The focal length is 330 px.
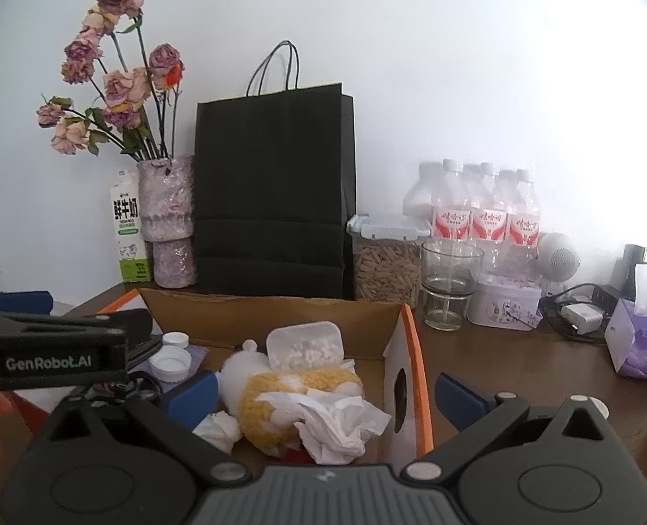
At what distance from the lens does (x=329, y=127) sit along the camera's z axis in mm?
429

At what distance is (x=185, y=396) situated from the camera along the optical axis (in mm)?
97

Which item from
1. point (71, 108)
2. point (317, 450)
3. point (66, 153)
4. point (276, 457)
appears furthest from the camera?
point (71, 108)

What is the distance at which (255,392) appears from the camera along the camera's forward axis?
22.2 centimetres

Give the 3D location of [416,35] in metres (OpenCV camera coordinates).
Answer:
(0.155, -0.393, 0.455)

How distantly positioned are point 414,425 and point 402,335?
0.127 meters

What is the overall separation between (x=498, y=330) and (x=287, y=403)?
349mm

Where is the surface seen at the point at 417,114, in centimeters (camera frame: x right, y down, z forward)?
(15.4, -24.9, 50.1)

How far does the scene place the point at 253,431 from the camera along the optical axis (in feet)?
0.686

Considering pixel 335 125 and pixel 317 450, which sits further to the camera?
pixel 335 125

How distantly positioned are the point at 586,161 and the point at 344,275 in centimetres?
48.6

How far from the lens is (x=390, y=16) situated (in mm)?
454

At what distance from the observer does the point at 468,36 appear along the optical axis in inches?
17.05

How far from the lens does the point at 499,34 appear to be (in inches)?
16.35

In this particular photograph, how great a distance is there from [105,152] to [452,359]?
857 mm

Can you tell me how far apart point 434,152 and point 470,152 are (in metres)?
0.062

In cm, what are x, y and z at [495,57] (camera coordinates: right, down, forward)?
(28.6, -35.9, 43.2)

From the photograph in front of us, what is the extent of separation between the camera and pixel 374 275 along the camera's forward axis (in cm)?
48.1

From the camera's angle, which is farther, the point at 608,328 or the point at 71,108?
the point at 71,108

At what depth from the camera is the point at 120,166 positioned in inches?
26.31

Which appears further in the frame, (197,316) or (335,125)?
(335,125)

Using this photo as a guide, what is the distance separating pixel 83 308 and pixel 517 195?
0.773 metres

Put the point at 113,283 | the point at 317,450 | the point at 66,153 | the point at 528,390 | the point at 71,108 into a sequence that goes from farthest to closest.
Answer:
the point at 113,283 > the point at 71,108 > the point at 66,153 > the point at 528,390 > the point at 317,450
